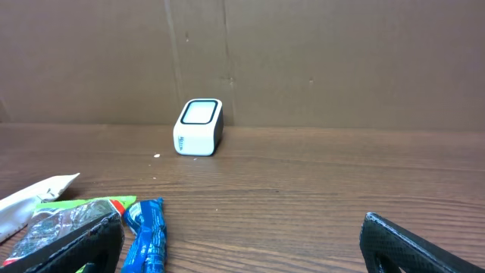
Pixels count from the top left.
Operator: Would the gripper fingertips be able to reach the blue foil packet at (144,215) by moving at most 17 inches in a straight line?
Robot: yep
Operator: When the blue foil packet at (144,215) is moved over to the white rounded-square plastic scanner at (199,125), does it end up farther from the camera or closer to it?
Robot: farther
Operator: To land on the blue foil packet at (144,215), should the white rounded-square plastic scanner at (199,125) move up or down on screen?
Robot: down
